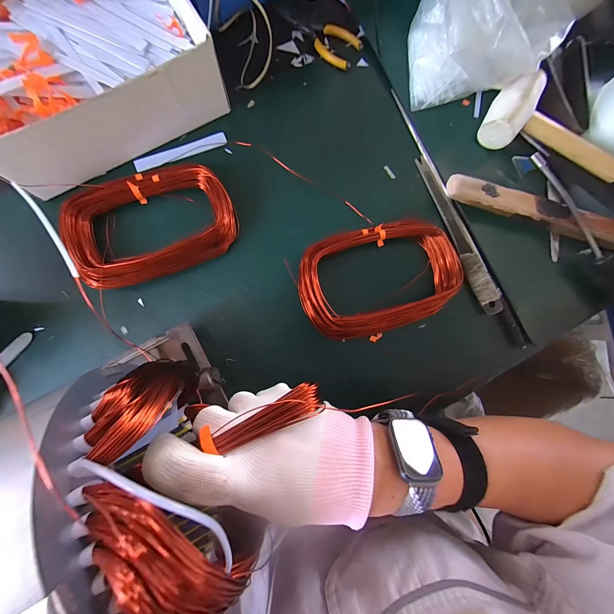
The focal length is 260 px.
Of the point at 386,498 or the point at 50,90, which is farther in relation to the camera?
the point at 50,90

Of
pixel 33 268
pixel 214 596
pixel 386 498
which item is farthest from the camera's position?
pixel 33 268

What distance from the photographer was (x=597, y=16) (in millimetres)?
335

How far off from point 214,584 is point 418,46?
0.513m

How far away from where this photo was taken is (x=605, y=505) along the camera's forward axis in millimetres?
189

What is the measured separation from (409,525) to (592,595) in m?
0.108

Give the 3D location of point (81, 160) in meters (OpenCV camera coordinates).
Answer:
(-0.239, -0.155, 0.275)

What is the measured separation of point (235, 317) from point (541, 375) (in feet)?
3.262

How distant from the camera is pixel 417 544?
205mm

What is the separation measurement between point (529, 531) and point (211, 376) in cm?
29.6

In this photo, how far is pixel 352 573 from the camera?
0.201m

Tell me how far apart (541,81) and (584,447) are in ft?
1.306

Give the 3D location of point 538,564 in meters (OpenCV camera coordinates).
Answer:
(0.174, 0.193, 0.194)

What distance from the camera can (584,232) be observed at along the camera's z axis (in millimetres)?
312

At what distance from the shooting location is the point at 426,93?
0.323 m

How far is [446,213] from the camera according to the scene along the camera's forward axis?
0.325 meters

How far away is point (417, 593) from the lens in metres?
0.175

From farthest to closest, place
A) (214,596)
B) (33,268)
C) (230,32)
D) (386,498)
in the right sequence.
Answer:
(230,32) > (33,268) > (386,498) > (214,596)

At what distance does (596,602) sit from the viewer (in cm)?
15.6

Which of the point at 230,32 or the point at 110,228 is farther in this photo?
the point at 230,32

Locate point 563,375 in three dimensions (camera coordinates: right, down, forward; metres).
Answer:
(0.740, 0.198, 0.749)

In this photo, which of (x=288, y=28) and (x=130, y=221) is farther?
(x=288, y=28)

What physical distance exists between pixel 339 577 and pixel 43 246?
446mm
